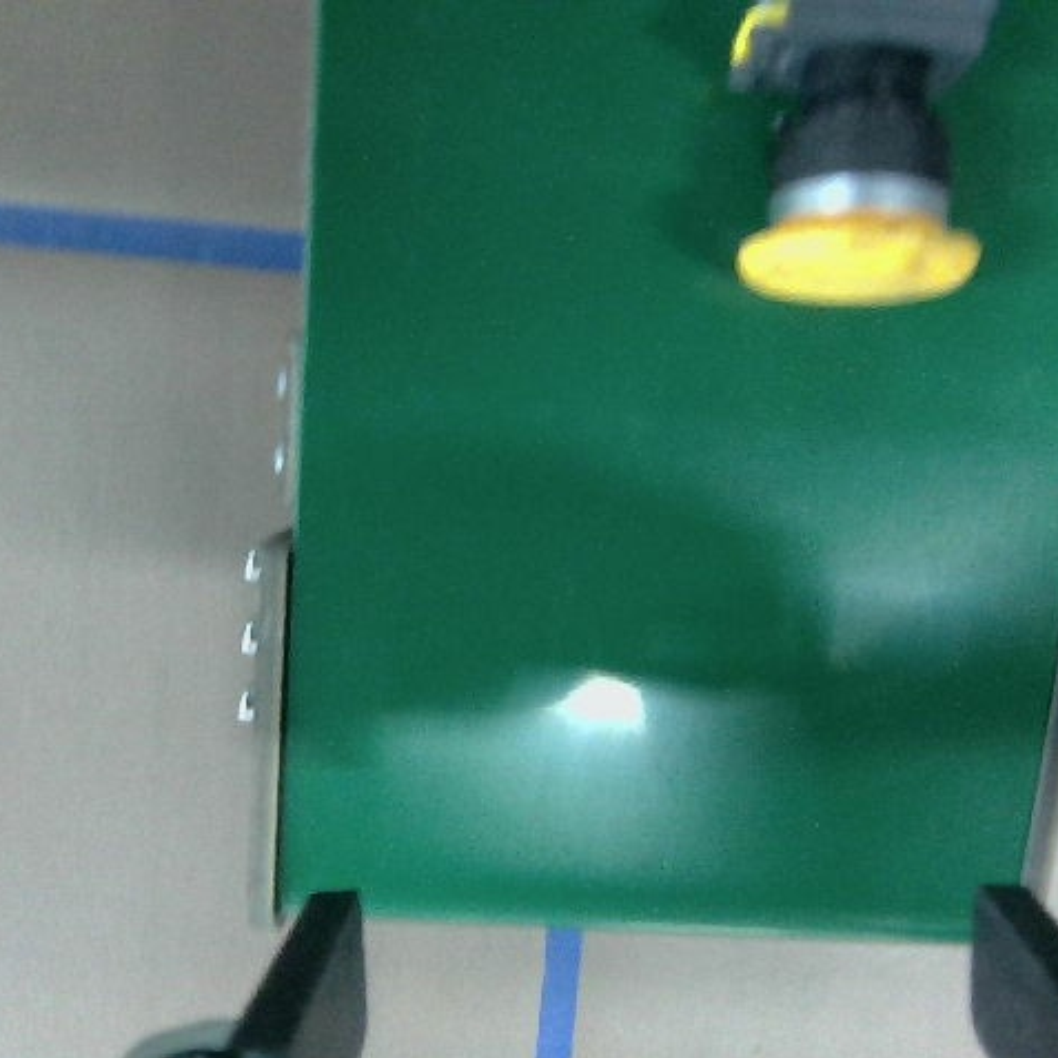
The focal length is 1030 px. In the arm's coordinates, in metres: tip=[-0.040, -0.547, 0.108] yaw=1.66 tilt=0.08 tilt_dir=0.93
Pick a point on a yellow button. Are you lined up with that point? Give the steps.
Yellow button: pixel (866, 256)
Where the gripper would land: (643, 792)
Gap right in the picture ≈ 0.037 m
Gap up in the picture ≈ 0.101 m
Picture right, in the arm's axes = (cos(yaw), sin(yaw)) = (cos(1.66), sin(1.66)) = (-0.089, 0.996)
Picture up, in the arm's axes = (-sin(yaw), cos(yaw)) = (-0.996, -0.089)
Move = gap right · picture right + gap up · picture up = 0.037 · (-0.089, 0.996) + 0.101 · (-0.996, -0.089) = (-0.104, 0.028) m
Goal = tip + move = (-0.040, -0.547) + (-0.104, 0.028) = (-0.144, -0.519) m
Distance to move = √((-0.104)² + 0.028²) = 0.108 m
Lined up (within 0.02 m)? 0.108 ≥ 0.02, so no
